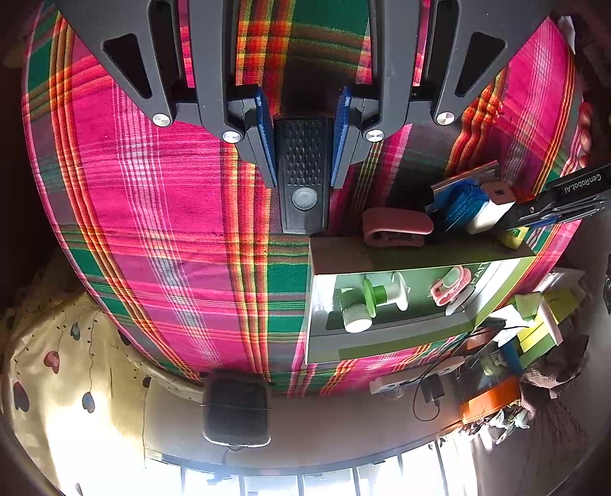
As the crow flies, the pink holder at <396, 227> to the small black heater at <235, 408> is 352 mm.
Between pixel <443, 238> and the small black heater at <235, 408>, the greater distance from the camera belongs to the small black heater at <235, 408>.
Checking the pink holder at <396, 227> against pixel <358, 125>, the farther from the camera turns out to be the pink holder at <396, 227>.
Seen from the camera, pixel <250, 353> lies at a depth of 281 mm.
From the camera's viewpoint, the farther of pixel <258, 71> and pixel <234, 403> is pixel <234, 403>.
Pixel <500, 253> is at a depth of 155 mm.
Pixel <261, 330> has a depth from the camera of 239 mm.
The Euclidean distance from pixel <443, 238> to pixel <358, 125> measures 121 mm.
